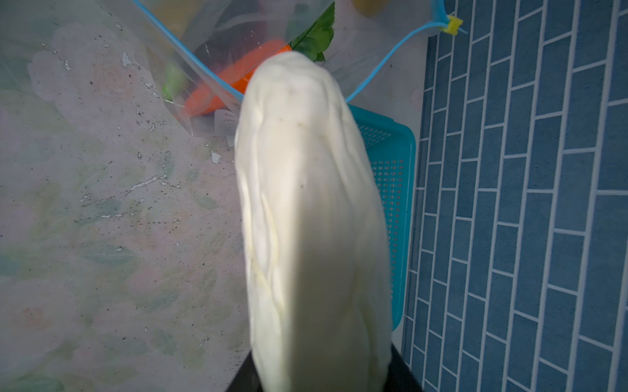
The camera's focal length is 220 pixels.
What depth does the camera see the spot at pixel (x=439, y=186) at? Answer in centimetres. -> 56.4 cm
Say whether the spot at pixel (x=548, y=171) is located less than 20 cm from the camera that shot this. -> no
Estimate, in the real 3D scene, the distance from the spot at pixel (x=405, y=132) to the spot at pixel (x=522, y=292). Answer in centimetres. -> 35.9 cm
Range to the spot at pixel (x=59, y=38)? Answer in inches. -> 9.6 in
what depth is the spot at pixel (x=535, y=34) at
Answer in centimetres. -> 41.5 cm
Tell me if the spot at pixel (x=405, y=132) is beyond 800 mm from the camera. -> no
